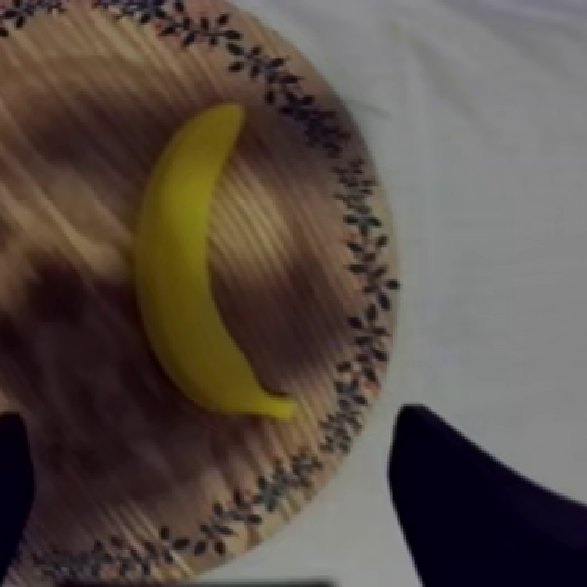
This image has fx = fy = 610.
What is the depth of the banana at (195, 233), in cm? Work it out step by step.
Real size ≈ 12.8 cm
Edges: (178, 130), (226, 413)
Size in the image = √((226 − 178)² + (413 − 130)²) = 287 px
Depth = focal length × real size / size in the image = 610 × 12.8 / 287 = 27.2 cm
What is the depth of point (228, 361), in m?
0.260
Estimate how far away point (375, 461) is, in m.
0.305
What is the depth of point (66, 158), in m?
0.268
